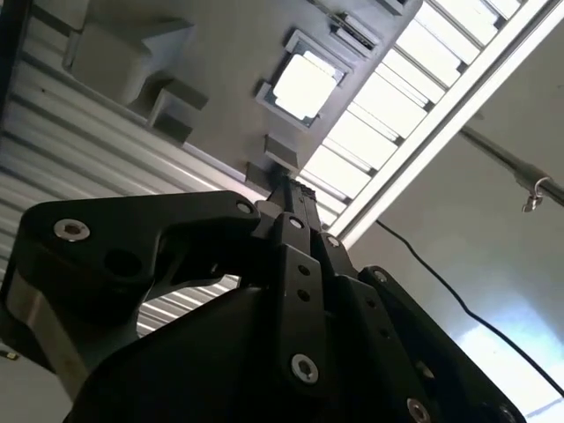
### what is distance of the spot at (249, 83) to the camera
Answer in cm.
around 29.8 cm

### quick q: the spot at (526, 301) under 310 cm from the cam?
yes

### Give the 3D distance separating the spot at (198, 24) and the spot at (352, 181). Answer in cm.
around 20.0 cm

